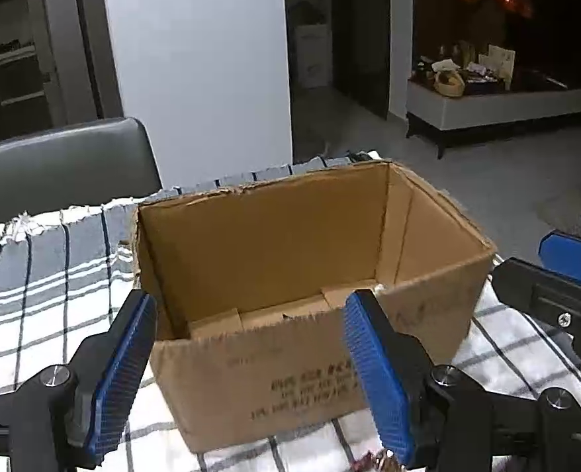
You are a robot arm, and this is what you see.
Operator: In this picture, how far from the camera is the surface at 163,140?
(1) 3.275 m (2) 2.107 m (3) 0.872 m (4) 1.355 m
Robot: (4) 1.355 m
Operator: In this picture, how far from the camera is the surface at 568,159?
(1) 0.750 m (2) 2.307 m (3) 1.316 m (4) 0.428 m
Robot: (2) 2.307 m
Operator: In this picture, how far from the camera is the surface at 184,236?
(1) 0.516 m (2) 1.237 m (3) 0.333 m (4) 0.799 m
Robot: (3) 0.333 m
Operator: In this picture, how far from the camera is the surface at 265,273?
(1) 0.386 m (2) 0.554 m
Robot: (1) 0.386 m
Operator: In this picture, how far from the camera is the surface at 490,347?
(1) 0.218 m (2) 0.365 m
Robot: (2) 0.365 m
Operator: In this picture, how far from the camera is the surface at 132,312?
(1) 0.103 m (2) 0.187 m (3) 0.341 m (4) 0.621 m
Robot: (1) 0.103 m
